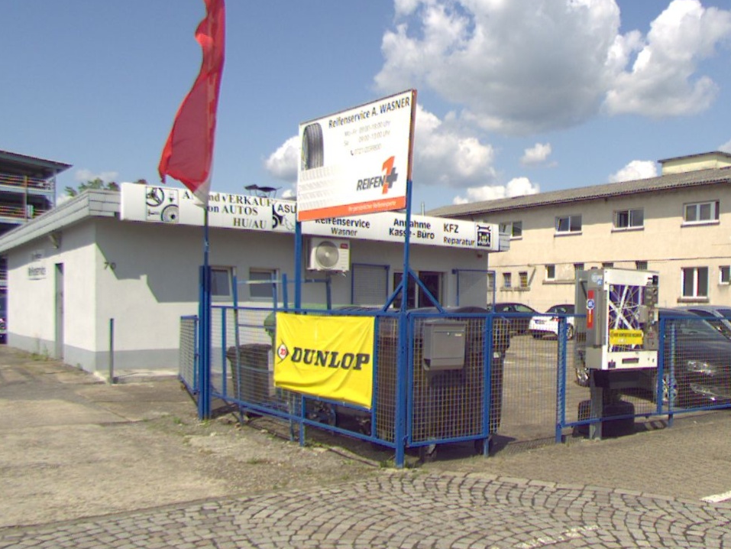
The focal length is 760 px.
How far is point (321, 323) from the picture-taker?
7.72 meters

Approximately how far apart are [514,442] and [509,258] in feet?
126

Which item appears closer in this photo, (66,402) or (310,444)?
(310,444)

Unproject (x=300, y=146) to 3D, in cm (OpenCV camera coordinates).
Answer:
(-65, -127, 810)

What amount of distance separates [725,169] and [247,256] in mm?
31105

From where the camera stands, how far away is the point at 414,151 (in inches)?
263

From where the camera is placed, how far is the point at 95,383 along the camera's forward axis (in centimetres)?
1356

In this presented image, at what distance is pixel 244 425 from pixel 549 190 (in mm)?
42898

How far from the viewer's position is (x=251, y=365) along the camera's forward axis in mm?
9165

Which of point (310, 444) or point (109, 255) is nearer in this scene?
point (310, 444)

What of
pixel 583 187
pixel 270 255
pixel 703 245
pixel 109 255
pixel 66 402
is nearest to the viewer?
pixel 66 402

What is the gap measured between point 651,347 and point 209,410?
5.97m

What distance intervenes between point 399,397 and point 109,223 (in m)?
9.59

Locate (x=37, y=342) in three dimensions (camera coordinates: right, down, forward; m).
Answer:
(-7.35, 1.52, 18.07)

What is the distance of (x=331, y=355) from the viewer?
24.7 feet

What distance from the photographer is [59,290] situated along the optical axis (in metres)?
16.8

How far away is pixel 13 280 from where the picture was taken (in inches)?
801

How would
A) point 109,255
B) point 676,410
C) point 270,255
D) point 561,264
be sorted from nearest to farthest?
1. point 676,410
2. point 109,255
3. point 270,255
4. point 561,264

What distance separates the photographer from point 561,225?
42.8m

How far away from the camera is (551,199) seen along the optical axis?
42.0 metres

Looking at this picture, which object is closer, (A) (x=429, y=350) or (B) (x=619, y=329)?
(A) (x=429, y=350)

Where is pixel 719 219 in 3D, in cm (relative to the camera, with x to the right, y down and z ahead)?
(1639, -246, 3373)

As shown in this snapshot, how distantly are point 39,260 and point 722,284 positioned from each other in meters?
28.3
